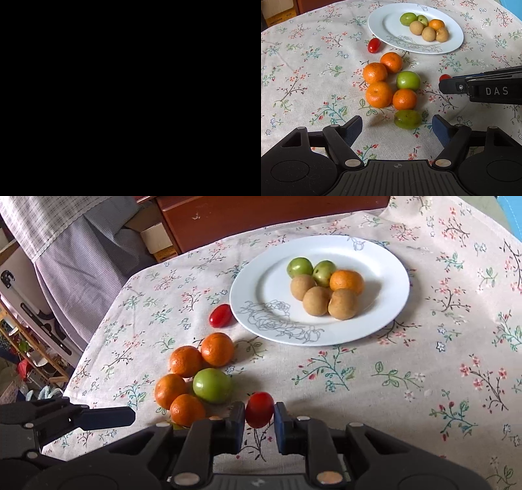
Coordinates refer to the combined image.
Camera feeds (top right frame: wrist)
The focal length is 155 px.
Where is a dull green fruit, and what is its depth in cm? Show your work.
Location: (407, 119)
Opposite edges: (393, 119), (421, 119)
Apparent span = 421 - 393 = 28 px
Real span ~ 3.2 cm
Depth = focal length * real span / apparent span = 155 * 3.2 / 28 = 17.7 cm
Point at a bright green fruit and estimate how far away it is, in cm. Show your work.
Location: (408, 80)
Opposite edges: (396, 79), (420, 82)
Apparent span = sqrt((420 - 396)**2 + (82 - 79)**2) = 24 px
Real span ~ 3.2 cm
Depth = focal length * real span / apparent span = 155 * 3.2 / 24 = 20.7 cm
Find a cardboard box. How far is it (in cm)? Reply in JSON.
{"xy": [277, 7], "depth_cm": 34.8}
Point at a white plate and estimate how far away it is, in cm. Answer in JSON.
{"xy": [386, 29], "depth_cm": 29.6}
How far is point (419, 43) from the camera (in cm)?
28.0
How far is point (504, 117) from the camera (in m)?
0.194
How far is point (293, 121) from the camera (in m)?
0.160
